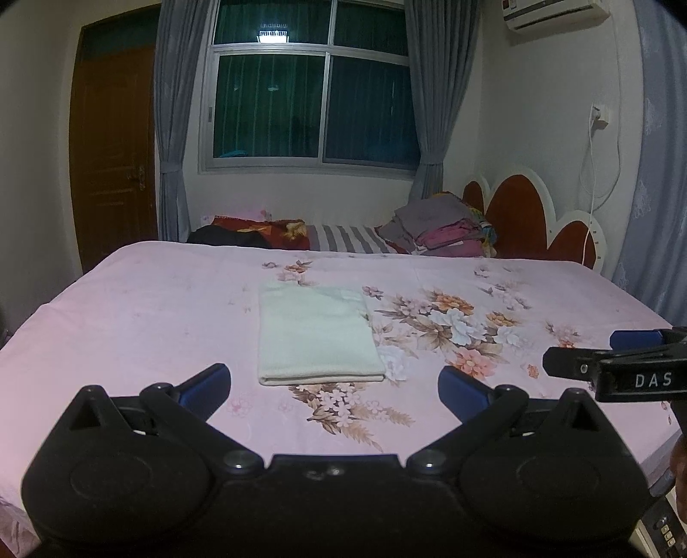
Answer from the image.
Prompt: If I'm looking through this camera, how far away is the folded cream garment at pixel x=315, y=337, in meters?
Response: Depth: 0.457 meters.

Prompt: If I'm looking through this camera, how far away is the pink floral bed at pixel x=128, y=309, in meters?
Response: Depth: 0.518 meters.

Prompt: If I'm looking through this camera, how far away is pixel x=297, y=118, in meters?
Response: Depth: 1.954 meters.

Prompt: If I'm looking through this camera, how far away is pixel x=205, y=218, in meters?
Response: Depth: 2.007 meters.

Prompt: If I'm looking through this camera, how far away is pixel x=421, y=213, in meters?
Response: Depth: 1.938 meters.

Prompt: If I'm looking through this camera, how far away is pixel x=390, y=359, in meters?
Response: Depth: 0.482 meters.

